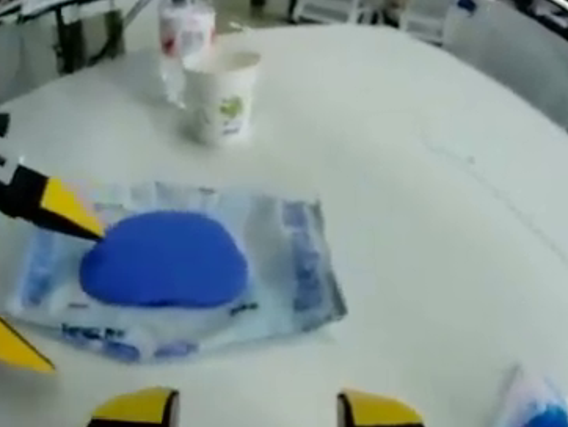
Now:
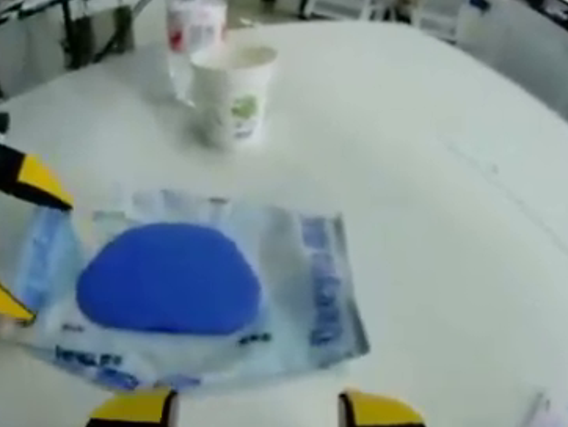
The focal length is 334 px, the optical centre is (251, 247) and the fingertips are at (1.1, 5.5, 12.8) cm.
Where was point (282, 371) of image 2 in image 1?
[269, 334]
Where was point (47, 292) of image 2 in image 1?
[51, 276]
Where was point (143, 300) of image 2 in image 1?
[141, 279]
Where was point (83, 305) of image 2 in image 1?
[87, 286]
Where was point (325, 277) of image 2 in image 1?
[305, 252]
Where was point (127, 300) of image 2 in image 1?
[127, 280]
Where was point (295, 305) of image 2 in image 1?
[279, 277]
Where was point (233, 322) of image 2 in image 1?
[223, 295]
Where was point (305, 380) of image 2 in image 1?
[291, 343]
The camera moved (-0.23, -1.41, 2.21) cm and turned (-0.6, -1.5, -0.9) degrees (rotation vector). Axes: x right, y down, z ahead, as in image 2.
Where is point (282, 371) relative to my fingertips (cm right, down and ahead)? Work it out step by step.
In image 1: (269, 334)
Lens distortion: too large to triangulate
Estimated depth ≈ 16.4 cm
Right of the camera ≈ 1.6 cm
Down from the camera ≈ 6.4 cm
Offset = (right, down, depth) - fingertips = (1.6, 6.4, 16.4) - (1.1, 5.5, 12.8) = (0.5, 0.9, 3.6) cm
Would the fingertips close on that exact spot? no
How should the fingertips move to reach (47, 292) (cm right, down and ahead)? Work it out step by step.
In image 1: (51, 276)
Lens distortion: too large to triangulate
Estimated depth ≈ 18.2 cm
Right of the camera ≈ -12.9 cm
Down from the camera ≈ 2.9 cm
Offset = (right, down, depth) - fingertips = (-12.9, 2.9, 18.2) - (1.1, 5.5, 12.8) = (-14.0, -2.6, 5.4) cm
Would the fingertips close on that exact spot? no
